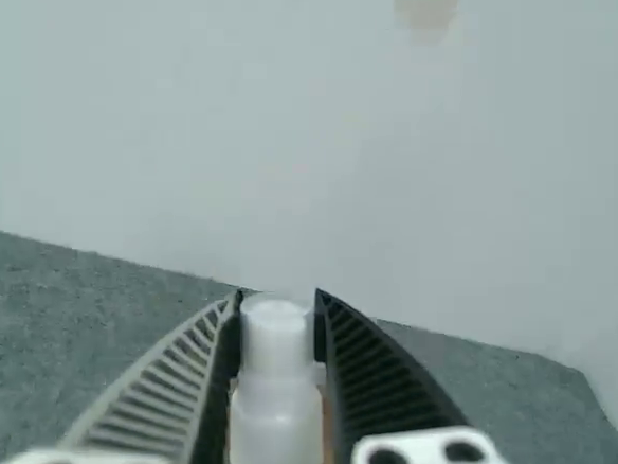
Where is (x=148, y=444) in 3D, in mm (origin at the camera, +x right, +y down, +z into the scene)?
(-27, 35, 80)

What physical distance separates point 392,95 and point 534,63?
12.9 cm

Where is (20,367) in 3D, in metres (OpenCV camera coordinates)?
(-0.249, 0.117, 0.411)

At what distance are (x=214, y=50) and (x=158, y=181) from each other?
164 millimetres

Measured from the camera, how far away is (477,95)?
442mm

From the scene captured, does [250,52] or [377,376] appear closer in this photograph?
[377,376]

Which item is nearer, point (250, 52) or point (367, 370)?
point (367, 370)

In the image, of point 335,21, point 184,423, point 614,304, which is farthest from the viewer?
point 614,304

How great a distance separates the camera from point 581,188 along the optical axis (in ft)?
1.613

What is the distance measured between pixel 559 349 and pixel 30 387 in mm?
596

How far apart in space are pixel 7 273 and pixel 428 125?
453 mm

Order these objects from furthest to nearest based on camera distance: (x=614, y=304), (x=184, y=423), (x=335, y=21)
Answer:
(x=614, y=304)
(x=335, y=21)
(x=184, y=423)

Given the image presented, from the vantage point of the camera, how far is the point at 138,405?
87 millimetres

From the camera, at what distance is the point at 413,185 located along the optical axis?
0.498 m

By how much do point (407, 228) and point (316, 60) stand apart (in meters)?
0.214

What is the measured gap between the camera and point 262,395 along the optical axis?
0.126 m

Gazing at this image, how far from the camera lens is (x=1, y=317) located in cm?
44.8

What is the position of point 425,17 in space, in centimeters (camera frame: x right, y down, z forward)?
(9.8, -18.0, 40.6)

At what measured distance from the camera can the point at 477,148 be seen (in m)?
0.472

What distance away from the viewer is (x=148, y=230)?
561 millimetres

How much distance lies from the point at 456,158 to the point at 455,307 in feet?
0.681

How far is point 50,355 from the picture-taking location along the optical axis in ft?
1.429
